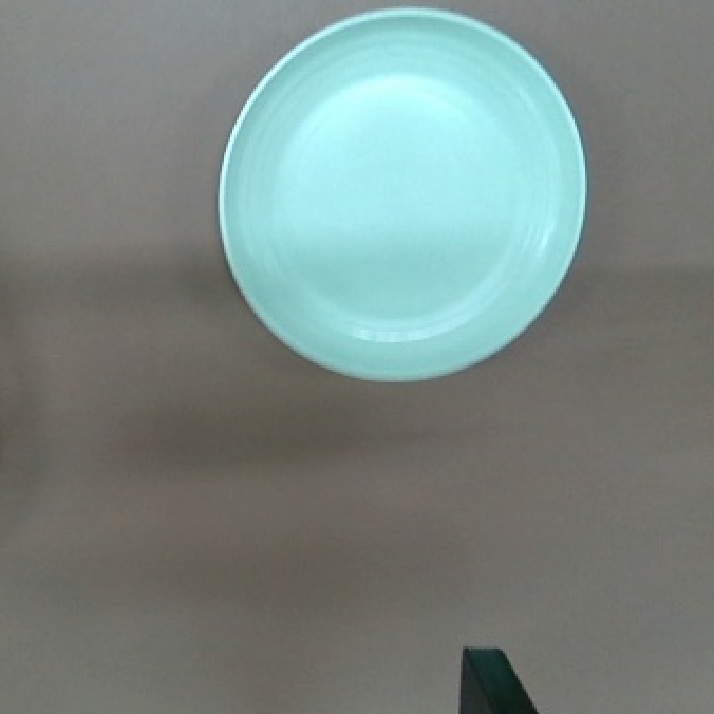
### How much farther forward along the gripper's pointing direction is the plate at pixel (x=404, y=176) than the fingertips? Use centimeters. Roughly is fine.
31 cm

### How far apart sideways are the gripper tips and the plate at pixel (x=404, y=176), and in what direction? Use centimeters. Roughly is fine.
right: 8 cm

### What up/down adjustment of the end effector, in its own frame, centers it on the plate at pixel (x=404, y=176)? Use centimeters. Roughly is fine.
up: 14 cm

